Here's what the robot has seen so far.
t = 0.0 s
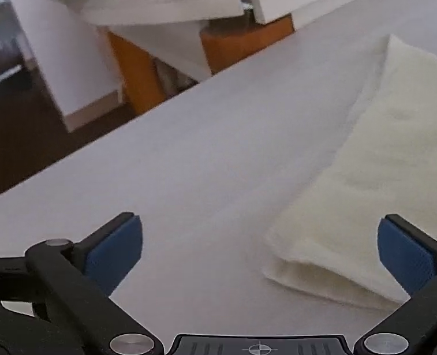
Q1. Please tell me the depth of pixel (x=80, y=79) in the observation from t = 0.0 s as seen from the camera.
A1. Roughly 184.3 cm.

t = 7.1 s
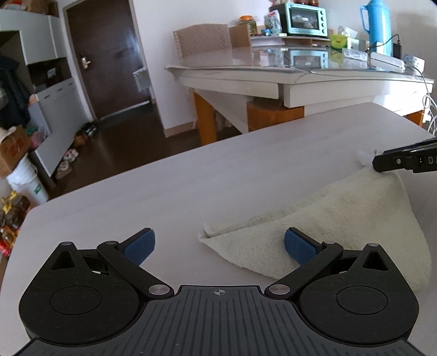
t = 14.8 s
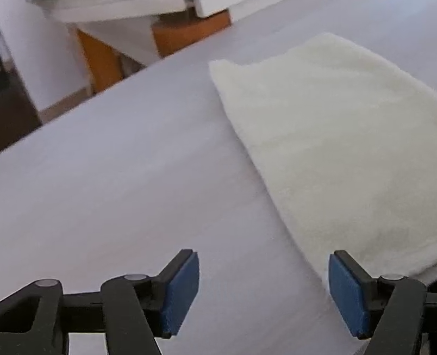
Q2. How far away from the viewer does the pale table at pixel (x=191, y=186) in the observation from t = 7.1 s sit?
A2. The camera is 23.3 cm from the pale table at pixel (x=191, y=186) in the observation from t = 7.1 s.

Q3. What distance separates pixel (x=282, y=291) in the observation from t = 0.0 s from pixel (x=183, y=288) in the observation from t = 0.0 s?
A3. That's roughly 5.4 cm.

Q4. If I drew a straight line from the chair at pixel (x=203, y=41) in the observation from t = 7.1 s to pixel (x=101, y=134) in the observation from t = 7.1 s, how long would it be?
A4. My estimate is 180.5 cm.

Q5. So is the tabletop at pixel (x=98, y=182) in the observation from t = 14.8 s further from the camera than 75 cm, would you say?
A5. nope

